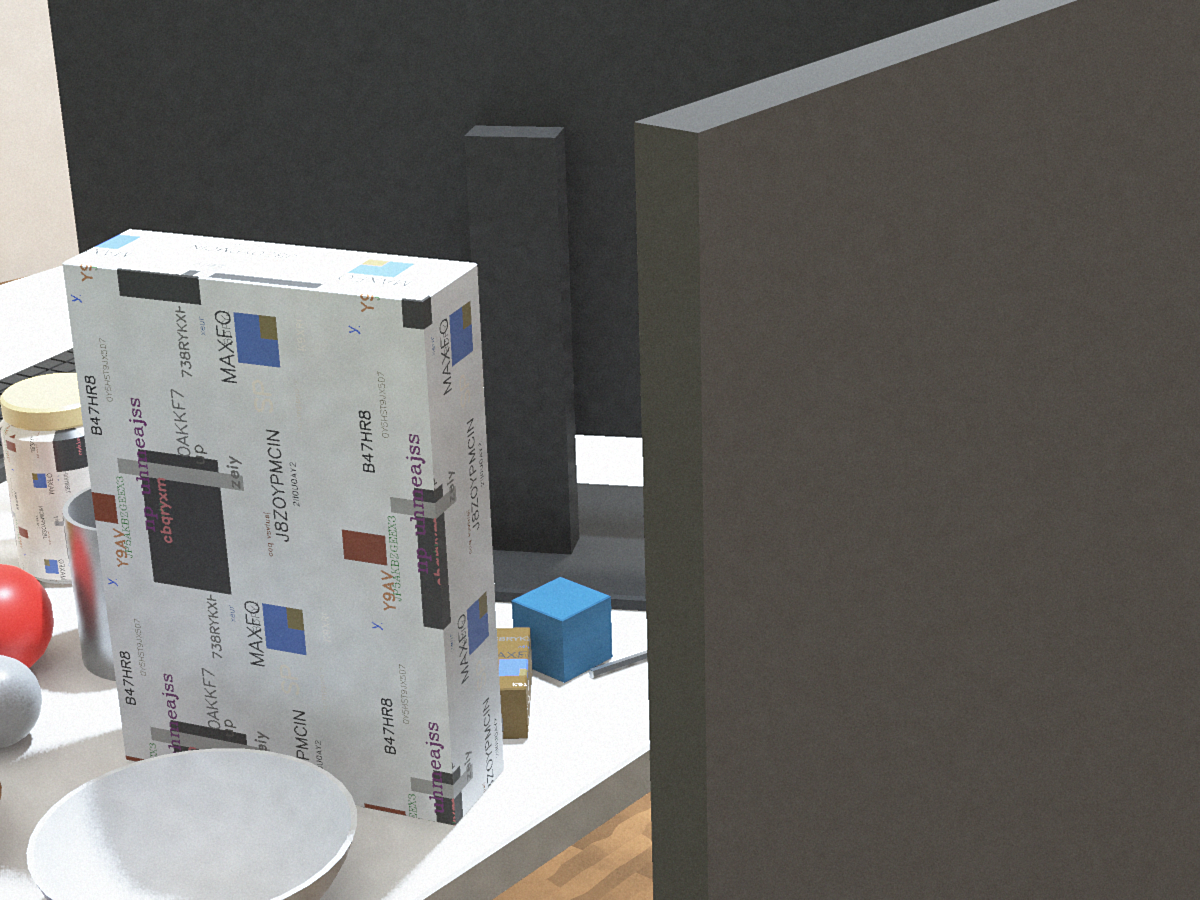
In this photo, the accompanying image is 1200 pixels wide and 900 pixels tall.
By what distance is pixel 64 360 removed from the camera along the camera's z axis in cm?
174.2

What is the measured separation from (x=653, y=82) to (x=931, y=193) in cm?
68.2

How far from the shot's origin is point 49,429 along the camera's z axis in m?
1.358

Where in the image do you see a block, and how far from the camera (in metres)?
[565, 627], 1.248 metres

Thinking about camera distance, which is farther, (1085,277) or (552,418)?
(552,418)

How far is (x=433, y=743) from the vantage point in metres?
1.108

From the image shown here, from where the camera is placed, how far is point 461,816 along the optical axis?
1.127 metres

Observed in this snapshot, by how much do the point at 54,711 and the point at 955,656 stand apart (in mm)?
689

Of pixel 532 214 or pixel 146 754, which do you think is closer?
pixel 146 754

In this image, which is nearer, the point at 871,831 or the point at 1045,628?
the point at 871,831

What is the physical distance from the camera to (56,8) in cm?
135.3

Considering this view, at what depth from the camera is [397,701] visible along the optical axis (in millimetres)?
1107

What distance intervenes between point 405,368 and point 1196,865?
416mm

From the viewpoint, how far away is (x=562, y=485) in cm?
137.9

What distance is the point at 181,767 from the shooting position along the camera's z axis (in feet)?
3.614

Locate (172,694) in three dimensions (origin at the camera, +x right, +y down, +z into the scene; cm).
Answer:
(-22.6, 12.9, 116.3)

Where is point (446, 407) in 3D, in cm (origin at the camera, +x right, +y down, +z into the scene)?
(-7.3, -2.0, 105.3)

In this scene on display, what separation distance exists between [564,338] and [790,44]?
0.736 ft
